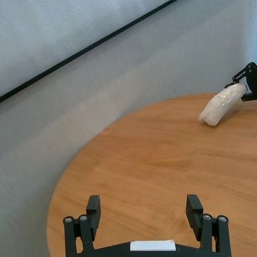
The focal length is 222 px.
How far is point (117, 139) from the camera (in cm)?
65.7
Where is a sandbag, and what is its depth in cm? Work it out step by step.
Pixel: (220, 105)
Endpoints: (203, 121), (243, 84)
Apparent size = √((243 - 203)² + (121 - 84)²) = 54 px
Actual size ≈ 12.6 cm
Distance from the camera = focal length · actual size / apparent size = 222 · 12.6 / 54 = 51.8 cm
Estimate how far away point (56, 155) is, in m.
0.658
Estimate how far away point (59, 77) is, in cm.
60.2
